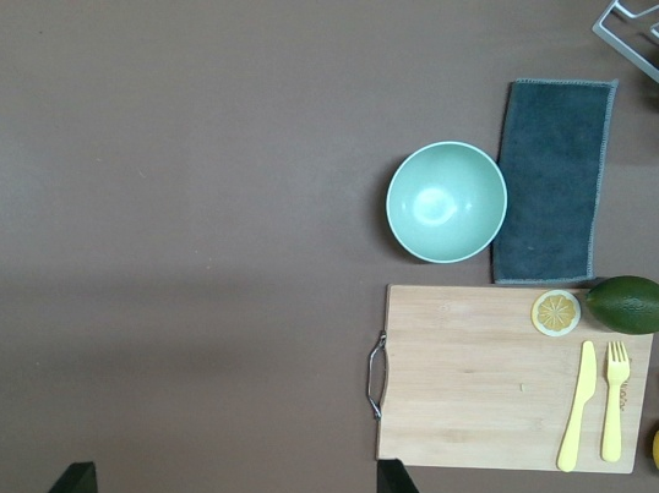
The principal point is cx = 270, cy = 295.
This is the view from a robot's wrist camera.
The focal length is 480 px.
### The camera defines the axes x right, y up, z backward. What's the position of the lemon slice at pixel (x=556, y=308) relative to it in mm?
[350, -16, -574]

